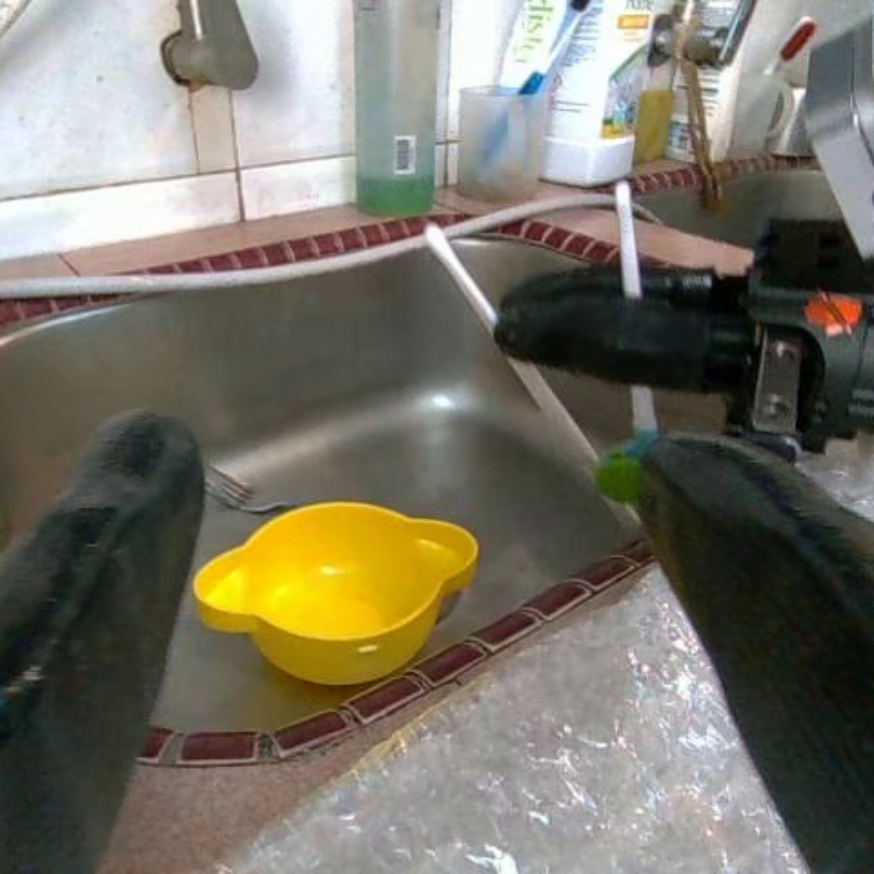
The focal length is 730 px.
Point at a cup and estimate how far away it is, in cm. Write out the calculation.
Position in the image: (499, 119)
Endpoints: (462, 143), (544, 145)
Apparent span = sqrt((544 - 462)^2 + (145 - 143)^2) = 82 px
True span: about 6.5 cm
Distance from the camera = focal length * true span / apparent span = 730 * 6.5 / 82 = 57.9 cm
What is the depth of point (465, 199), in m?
0.588
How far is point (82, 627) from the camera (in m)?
0.063
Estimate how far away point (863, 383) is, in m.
0.202
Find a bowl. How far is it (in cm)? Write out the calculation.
Position in the image: (337, 587)
Endpoints: (212, 561), (435, 616)
Apparent span = sqrt((435 - 212)^2 + (616 - 561)^2) = 230 px
True span: about 11.3 cm
Distance from the camera = focal length * true span / apparent span = 730 * 11.3 / 230 = 35.9 cm
